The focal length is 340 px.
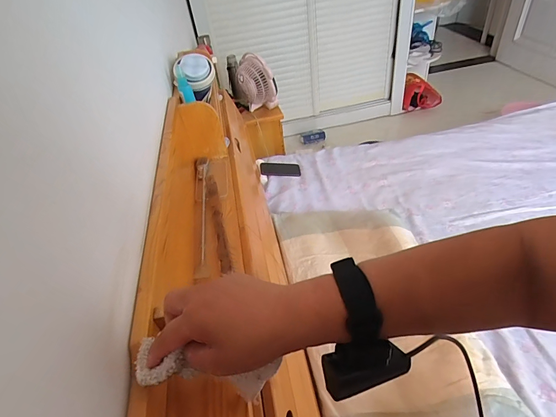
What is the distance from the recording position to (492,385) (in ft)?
2.285

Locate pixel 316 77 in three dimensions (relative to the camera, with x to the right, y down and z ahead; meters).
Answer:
(0.250, -0.853, 2.226)

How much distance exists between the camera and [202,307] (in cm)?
27.7

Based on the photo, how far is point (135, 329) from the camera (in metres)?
0.352

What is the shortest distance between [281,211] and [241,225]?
1.609 feet

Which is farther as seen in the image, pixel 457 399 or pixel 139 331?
pixel 457 399

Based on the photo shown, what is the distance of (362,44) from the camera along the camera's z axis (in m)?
2.148

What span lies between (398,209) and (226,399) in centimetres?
94.4

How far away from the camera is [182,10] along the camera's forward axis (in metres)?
1.704

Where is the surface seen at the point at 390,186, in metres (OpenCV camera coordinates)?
(0.412, -0.082, 1.256)

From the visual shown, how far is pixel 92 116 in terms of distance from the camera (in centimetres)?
148.2

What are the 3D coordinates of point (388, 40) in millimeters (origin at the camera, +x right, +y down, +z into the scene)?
(695, -1056, 2150)

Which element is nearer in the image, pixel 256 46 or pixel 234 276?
pixel 234 276

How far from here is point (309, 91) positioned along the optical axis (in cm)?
225.8

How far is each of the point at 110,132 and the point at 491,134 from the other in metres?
1.628

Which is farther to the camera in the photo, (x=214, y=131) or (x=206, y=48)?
(x=206, y=48)

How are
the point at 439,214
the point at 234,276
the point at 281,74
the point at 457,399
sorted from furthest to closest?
1. the point at 281,74
2. the point at 439,214
3. the point at 457,399
4. the point at 234,276

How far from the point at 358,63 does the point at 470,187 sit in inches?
53.36

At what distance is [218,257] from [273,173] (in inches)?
28.73

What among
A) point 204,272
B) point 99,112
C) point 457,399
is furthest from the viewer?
point 99,112

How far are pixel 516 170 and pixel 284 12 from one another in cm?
156.7

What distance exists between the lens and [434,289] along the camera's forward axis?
10.31 inches

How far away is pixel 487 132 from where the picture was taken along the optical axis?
140.8 cm
